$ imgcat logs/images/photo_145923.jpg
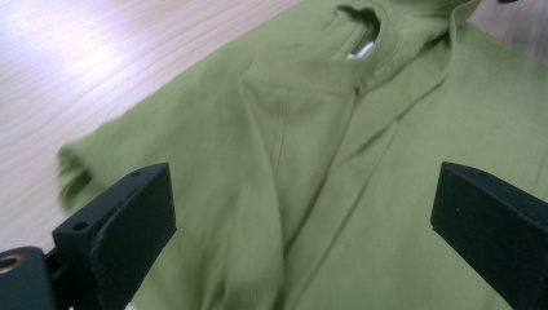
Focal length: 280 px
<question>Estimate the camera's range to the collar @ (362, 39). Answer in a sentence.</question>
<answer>The camera is separated from the collar @ (362, 39) by 25.2 centimeters.</answer>
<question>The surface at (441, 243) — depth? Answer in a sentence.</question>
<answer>The range from the camera to the surface at (441, 243) is 16.5 centimeters.</answer>
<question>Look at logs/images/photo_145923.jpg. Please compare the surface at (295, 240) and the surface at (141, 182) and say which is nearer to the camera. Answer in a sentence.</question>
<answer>Comparing the surface at (295, 240) with the surface at (141, 182), the nearer to the camera is the surface at (141, 182).</answer>
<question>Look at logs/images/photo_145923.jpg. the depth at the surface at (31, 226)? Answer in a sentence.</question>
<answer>Seen from the camera, the surface at (31, 226) lies at a depth of 14.5 centimeters.</answer>
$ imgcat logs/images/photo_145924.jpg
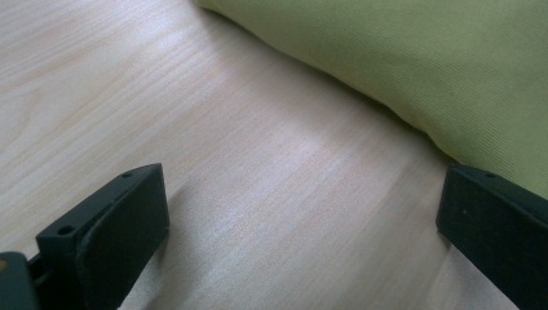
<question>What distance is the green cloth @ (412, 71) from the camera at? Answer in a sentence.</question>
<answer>The depth of the green cloth @ (412, 71) is 9.7 centimeters.</answer>
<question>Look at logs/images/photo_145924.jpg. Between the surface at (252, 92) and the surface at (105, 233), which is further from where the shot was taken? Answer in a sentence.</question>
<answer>Comparing the surface at (252, 92) and the surface at (105, 233), the more distant object is the surface at (252, 92).</answer>
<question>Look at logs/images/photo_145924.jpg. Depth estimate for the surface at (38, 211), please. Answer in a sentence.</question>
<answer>The surface at (38, 211) lies at roughly 9.8 centimeters from the camera.</answer>
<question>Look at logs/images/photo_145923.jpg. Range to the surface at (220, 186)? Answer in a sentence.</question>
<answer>The picture puts the surface at (220, 186) at a depth of 16.7 centimeters.</answer>
